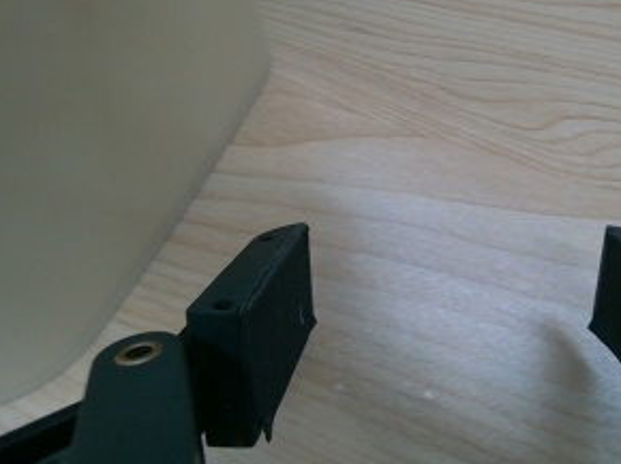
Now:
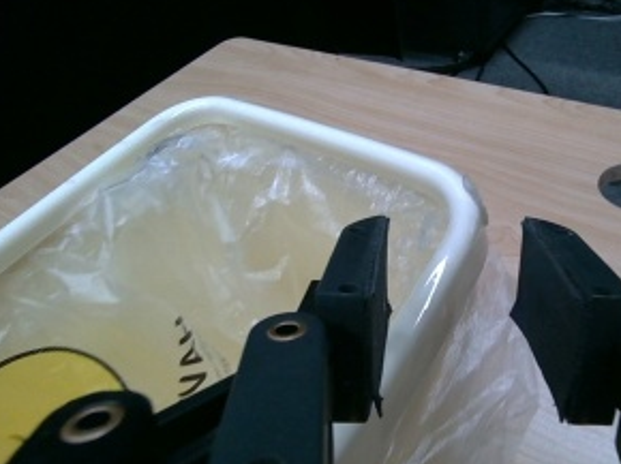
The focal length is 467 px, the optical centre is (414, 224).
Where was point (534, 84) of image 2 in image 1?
out of view
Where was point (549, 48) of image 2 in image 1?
out of view
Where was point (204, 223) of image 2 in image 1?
out of view
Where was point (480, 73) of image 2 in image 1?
out of view
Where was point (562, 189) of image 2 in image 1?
out of view
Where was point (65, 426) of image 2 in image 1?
on the gripper
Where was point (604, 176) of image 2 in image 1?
out of view
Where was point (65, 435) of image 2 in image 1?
on the gripper
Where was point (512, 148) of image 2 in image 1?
out of view
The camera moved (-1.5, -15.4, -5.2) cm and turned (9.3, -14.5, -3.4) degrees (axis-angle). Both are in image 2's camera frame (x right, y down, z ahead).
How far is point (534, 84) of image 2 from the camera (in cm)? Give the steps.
Match in image 1: out of view, so can't triangulate
Estimated depth ≈ 154.0 cm
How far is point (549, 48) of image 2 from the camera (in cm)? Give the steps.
Match in image 1: out of view, so can't triangulate
Estimated depth ≈ 167.4 cm
